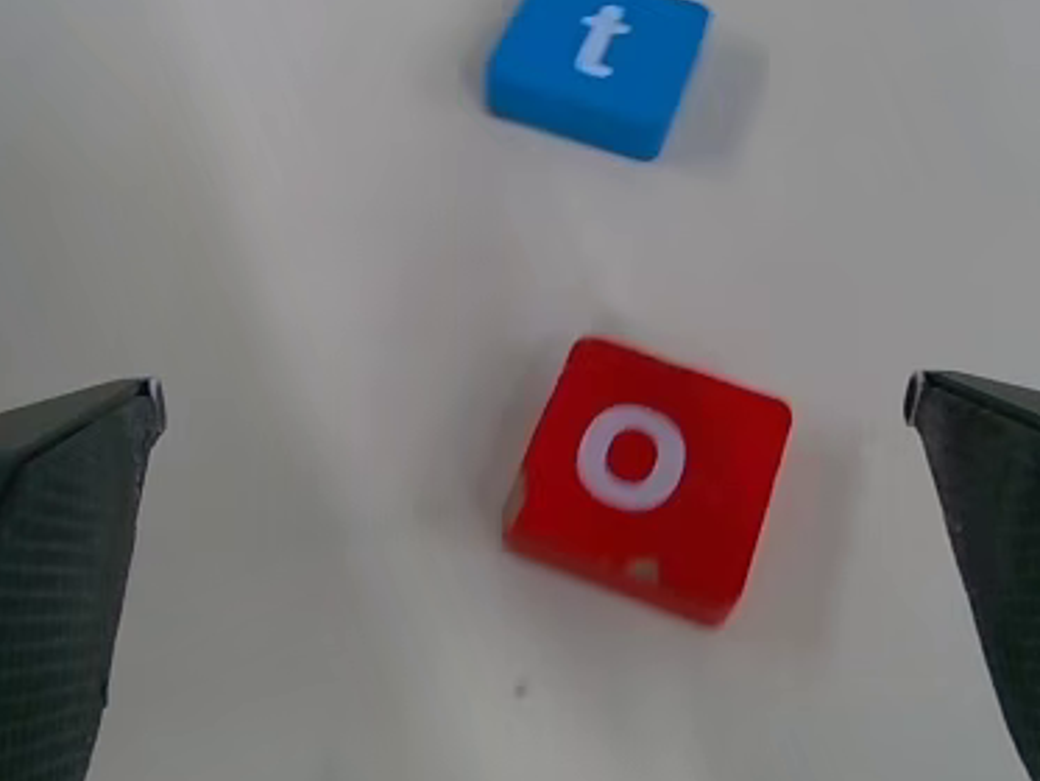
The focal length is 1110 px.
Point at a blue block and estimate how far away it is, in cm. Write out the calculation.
Pixel: (592, 65)
Endpoints: (507, 31), (683, 86)
Size in pixels = sqrt((683 - 507)^2 + (86 - 31)^2) = 184 px
True size ≈ 3.0 cm
Distance = focal length * true size / size in pixels = 1110 * 3.0 / 184 = 18.1 cm
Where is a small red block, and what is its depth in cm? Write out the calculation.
Pixel: (653, 456)
Endpoints: (533, 440), (763, 519)
Size in pixels = sqrt((763 - 533)^2 + (519 - 440)^2) = 243 px
True size ≈ 3.0 cm
Distance = focal length * true size / size in pixels = 1110 * 3.0 / 243 = 13.7 cm
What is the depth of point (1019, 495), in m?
0.086
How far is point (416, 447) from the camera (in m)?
0.151
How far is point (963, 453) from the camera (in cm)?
9.6
